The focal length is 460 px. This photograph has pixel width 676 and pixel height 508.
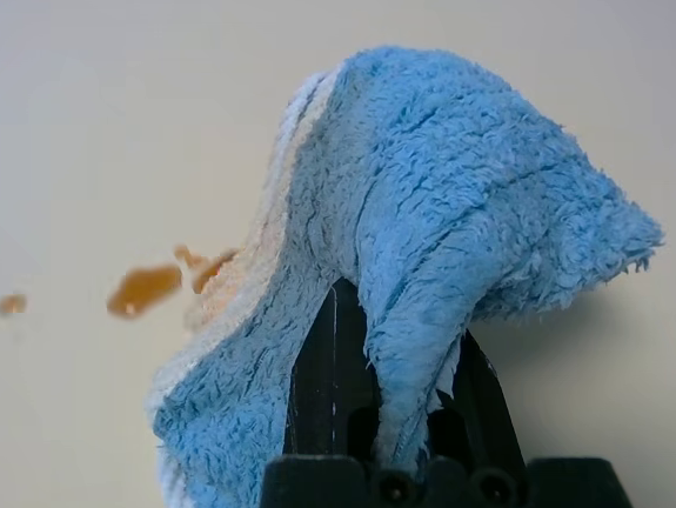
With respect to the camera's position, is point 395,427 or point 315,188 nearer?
point 395,427

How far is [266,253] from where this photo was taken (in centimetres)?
12.2

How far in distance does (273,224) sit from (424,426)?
0.06 m

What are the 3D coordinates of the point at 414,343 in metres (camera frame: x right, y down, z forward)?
(0.014, 0.016, 0.083)

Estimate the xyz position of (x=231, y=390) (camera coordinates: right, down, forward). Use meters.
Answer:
(-0.026, 0.033, 0.113)

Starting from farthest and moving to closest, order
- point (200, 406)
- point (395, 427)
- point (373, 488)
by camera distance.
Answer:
point (200, 406)
point (395, 427)
point (373, 488)

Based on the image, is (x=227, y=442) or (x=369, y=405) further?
(x=227, y=442)

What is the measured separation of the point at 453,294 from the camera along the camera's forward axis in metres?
0.09

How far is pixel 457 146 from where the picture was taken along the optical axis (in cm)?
9.6

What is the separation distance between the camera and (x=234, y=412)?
0.11m

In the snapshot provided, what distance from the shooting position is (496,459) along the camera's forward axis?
0.07 m

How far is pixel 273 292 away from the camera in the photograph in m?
0.12

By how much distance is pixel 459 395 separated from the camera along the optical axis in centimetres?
8.2

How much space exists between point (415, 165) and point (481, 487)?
0.202ft

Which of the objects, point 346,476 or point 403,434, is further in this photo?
point 403,434

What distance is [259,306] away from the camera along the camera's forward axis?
116 millimetres

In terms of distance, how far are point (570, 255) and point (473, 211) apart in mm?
25

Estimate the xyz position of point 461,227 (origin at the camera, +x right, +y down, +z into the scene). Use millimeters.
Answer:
(23, -5, 87)

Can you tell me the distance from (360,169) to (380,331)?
39mm

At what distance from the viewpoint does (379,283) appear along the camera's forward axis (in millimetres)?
91

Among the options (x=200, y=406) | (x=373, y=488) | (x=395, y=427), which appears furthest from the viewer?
(x=200, y=406)
